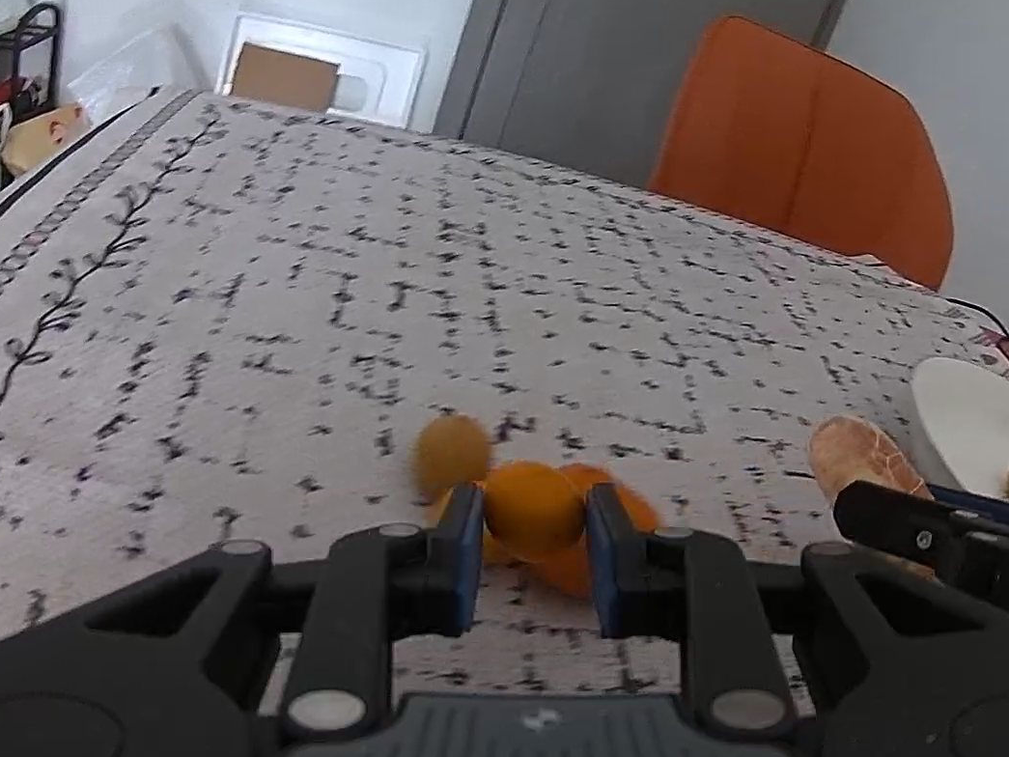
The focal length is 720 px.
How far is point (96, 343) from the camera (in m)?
0.22
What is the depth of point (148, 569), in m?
0.16
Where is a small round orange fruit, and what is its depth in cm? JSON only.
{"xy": [532, 506], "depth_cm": 14.0}
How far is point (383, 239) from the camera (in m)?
0.35
